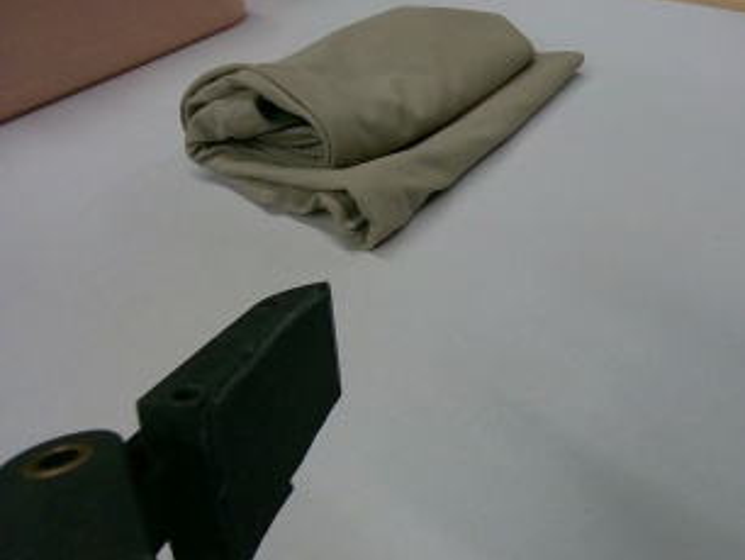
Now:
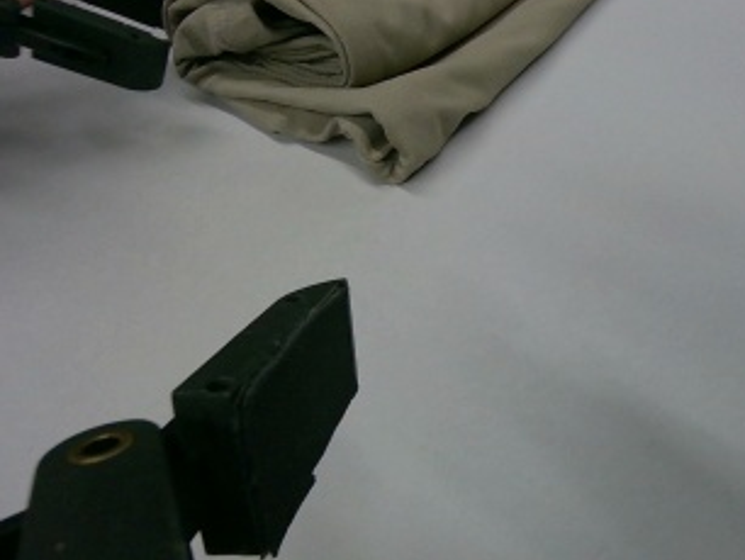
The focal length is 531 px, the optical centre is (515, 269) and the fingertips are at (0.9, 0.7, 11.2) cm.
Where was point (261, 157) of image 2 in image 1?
[252, 225]
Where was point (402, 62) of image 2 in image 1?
[378, 148]
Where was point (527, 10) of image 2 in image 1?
[487, 109]
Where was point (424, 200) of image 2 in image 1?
[392, 264]
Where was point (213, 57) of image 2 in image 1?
[219, 142]
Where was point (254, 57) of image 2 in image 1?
[254, 142]
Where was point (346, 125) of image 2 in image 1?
[326, 199]
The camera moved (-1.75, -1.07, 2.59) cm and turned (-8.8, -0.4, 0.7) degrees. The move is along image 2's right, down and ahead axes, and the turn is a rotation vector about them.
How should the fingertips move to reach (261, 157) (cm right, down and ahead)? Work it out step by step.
Match in image 1: (252, 225)
Lens distortion: small
With the camera's turn undone = (252, 225) rotated by (8.8, 0.4, -0.7) degrees = (249, 145)
Shift in x = 249 − 261 = -12 px
Pixels from centre = 249 − 515 = -266 px
Depth = (focal length × move right − pixels from centre × move ahead) / shift = (531 × (-1.75) − (-266) × 2.59) / (-12) = (-929.25 − (-688.94)) / (-12) = -240.31 / (-12) = 20.0 cm
Right of the camera = (x − centre x) × depth / focal length = (261 − 515) × 20.0 / 531 = -9.6 cm
Down from the camera = (y − centre y) × depth / focal length = (157 − 269) × 20.0 / 531 = -4.2 cm
From the fingertips = (right, down, depth) − fingertips = (-9.6, -4.2, 20.0) − (0.9, 0.7, 11.2) = (-10.5, -4.9, 8.8) cm
If I closed now, would that point be between the fingertips? no
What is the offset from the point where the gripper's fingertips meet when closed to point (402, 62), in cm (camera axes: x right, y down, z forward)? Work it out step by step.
Match in image 1: (378, 148)
Lens distortion: small
With the camera's turn undone = (378, 148) rotated by (8.8, 0.4, -0.7) degrees = (373, 60)
Shift in x = 373 − 402 = -29 px
Pixels from centre = 373 − 515 = -142 px
Depth = (focal length × move right − pixels from centre × move ahead) / shift = (531 × (-1.75) − (-142) × 2.59) / (-29) = (-929.25 − (-367.78)) / (-29) = -561.47 / (-29) = 19.4 cm
Right of the camera = (x − centre x) × depth / focal length = (402 − 515) × 19.4 / 531 = -4.1 cm
Down from the camera = (y − centre y) × depth / focal length = (62 − 269) × 19.4 / 531 = -7.6 cm
From the fingertips = (right, down, depth) − fingertips = (-4.1, -7.6, 19.4) − (0.9, 0.7, 11.2) = (-5.0, -8.3, 8.2) cm
If I closed now, would that point be between the fingertips? no
